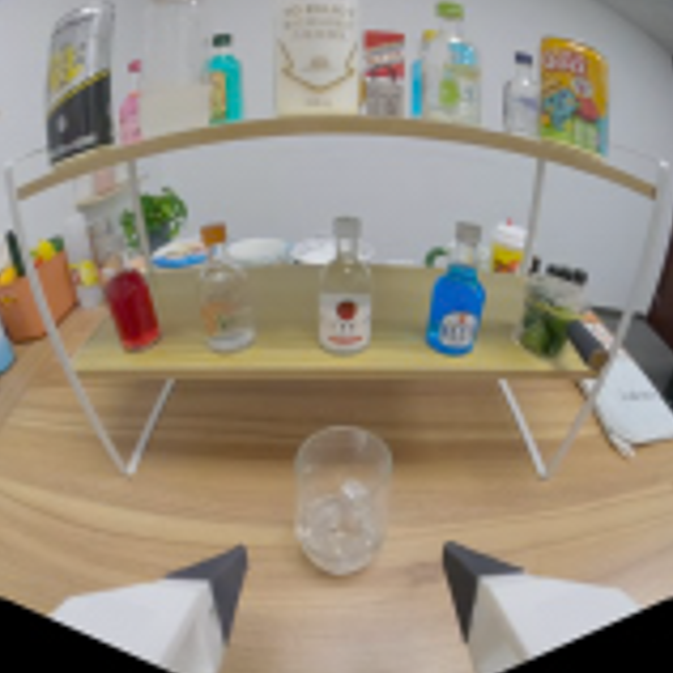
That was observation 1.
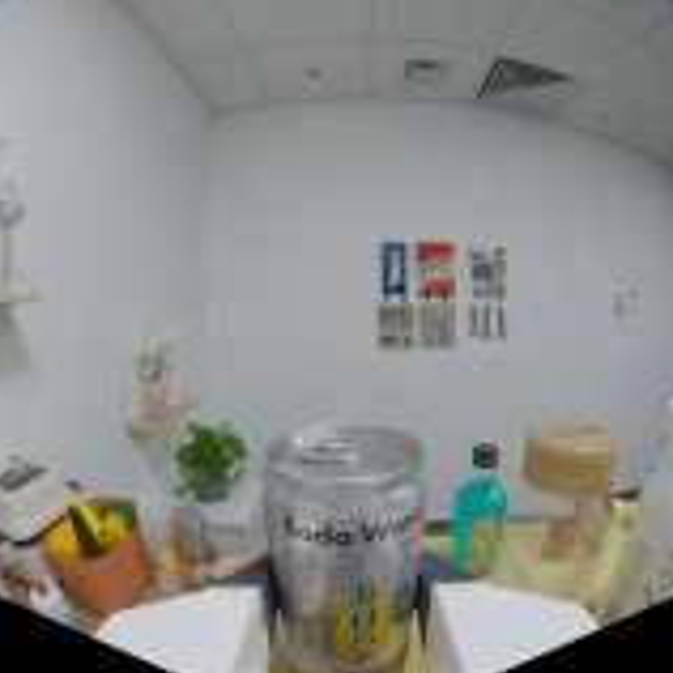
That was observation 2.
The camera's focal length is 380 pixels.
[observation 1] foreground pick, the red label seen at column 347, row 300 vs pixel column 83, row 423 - The red label seen at column 347, row 300
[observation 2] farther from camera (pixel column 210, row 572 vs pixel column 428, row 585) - Pixel column 210, row 572
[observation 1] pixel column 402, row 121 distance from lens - 17.4cm
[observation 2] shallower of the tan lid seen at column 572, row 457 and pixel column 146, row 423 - The tan lid seen at column 572, row 457
